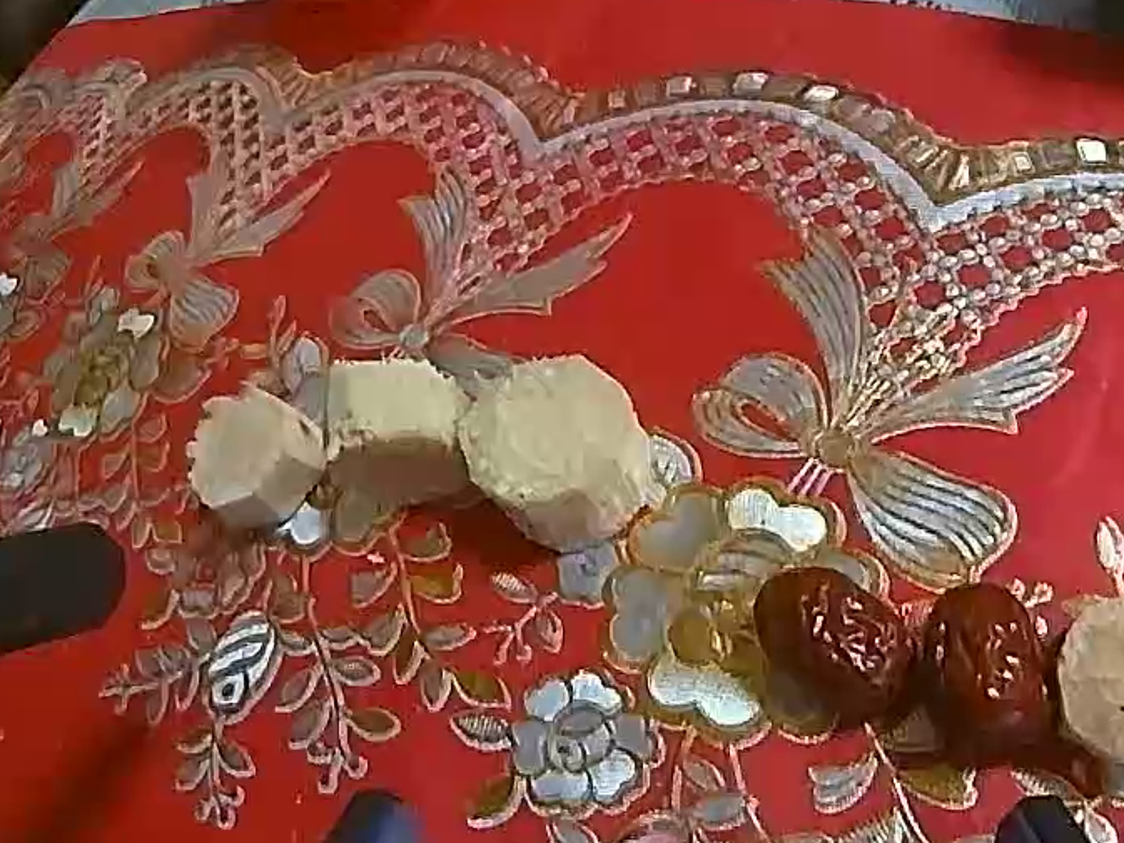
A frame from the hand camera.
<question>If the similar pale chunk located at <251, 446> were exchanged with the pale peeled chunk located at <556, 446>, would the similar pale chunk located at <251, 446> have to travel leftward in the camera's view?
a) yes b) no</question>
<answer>b</answer>
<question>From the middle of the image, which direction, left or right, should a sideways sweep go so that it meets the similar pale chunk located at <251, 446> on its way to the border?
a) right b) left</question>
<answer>b</answer>
